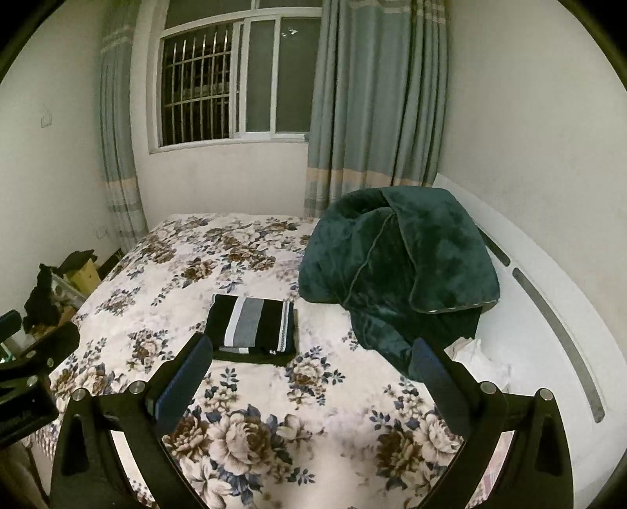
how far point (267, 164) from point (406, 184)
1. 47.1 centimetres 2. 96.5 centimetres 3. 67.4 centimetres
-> 2. 96.5 centimetres
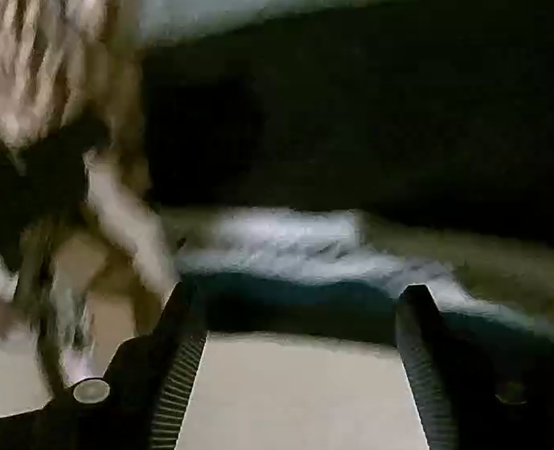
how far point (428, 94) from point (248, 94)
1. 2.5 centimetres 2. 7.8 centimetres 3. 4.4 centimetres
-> 2. 7.8 centimetres
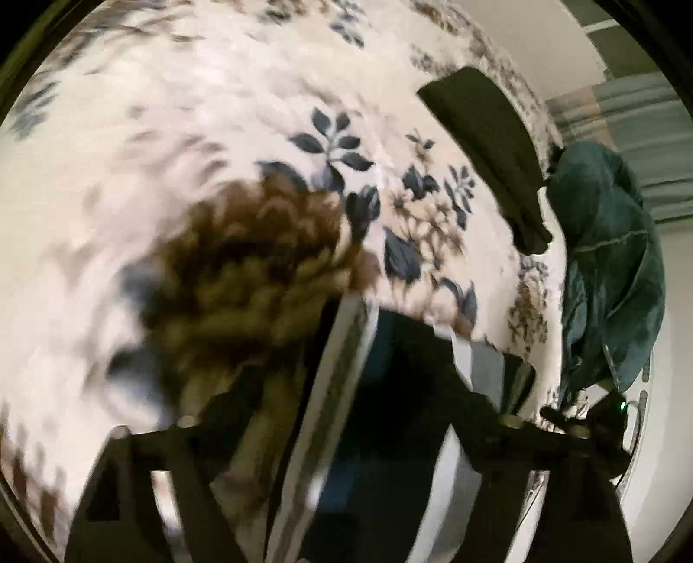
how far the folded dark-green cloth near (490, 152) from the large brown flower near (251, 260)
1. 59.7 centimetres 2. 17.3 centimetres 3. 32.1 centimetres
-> 3. 32.1 centimetres
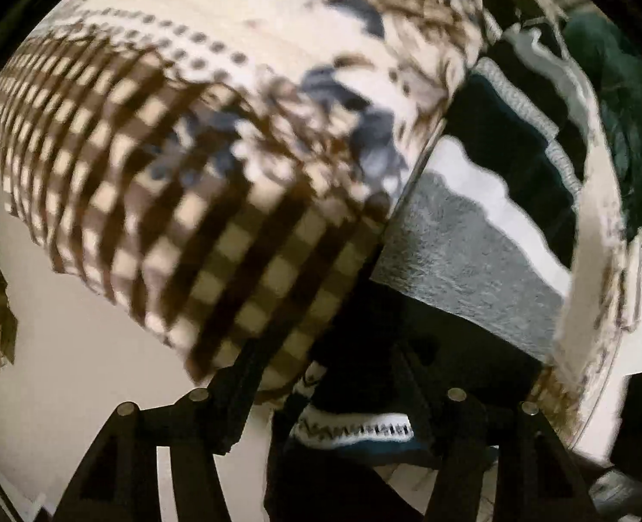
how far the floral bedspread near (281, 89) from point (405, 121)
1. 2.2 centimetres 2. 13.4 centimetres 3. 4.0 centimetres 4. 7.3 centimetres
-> 4. 7.3 centimetres
